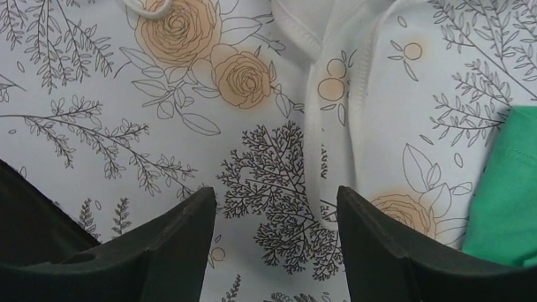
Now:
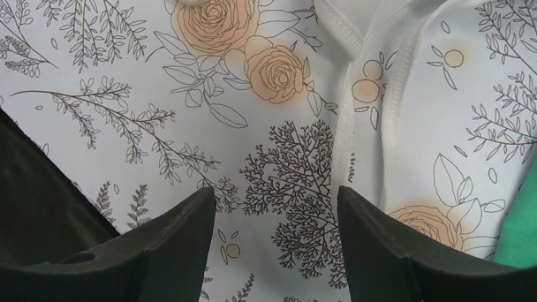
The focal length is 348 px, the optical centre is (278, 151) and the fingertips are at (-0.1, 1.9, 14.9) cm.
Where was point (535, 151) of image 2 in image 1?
[496, 133]
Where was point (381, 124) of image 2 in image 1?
[349, 120]
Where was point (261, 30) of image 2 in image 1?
[225, 38]
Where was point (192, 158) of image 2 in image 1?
[169, 168]
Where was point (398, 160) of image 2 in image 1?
[368, 154]
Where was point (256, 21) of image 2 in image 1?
[219, 30]
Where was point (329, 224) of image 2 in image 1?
[307, 220]
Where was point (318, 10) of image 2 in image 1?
[275, 17]
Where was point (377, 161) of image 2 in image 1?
[348, 155]
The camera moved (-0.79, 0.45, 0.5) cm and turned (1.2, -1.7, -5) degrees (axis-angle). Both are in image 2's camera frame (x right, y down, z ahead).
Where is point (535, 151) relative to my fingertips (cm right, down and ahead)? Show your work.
Match in image 1: (496, 133)
Lens distortion: small
Without the rotation = (496, 133) rotated by (-1.2, 1.7, 5) degrees = (511, 160)
Disparity in x = 511 − 535 = -24 px
Pixels from centre = 511 − 278 = 233 px
Depth = (focal length × move right − pixels from centre × move ahead) / disparity = (348 × (-0.79) − 233 × 0.5) / (-24) = (-274.92 − 116.5) / (-24) = -391.42 / (-24) = 16.3 cm
Right of the camera ≈ 12.2 cm
Down from the camera ≈ 0.0 cm
Offset = (right, down, depth) − fingertips = (12.2, 0.0, 16.3) − (-0.1, 1.9, 14.9) = (12.3, -1.9, 1.4) cm
Is that point where the fingertips would close? no
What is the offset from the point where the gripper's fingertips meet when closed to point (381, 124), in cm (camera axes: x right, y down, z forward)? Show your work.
Match in image 1: (349, 120)
Lens distortion: small
Without the rotation = (349, 120) rotated by (-1.2, 1.7, 5) degrees = (362, 134)
Disparity in x = 362 − 381 = -19 px
Pixels from centre = 362 − 278 = 84 px
Depth = (focal length × move right − pixels from centre × move ahead) / disparity = (348 × (-0.79) − 84 × 0.5) / (-19) = (-274.92 − 42) / (-19) = -316.92 / (-19) = 16.7 cm
Right of the camera = (x − centre x) × depth / focal length = (381 − 278) × 16.7 / 348 = 4.9 cm
Down from the camera = (y − centre y) × depth / focal length = (124 − 151) × 16.7 / 348 = -1.3 cm
Offset = (right, down, depth) − fingertips = (4.9, -1.3, 16.7) − (-0.1, 1.9, 14.9) = (5.0, -3.2, 1.8) cm
Is that point where the fingertips would close? no
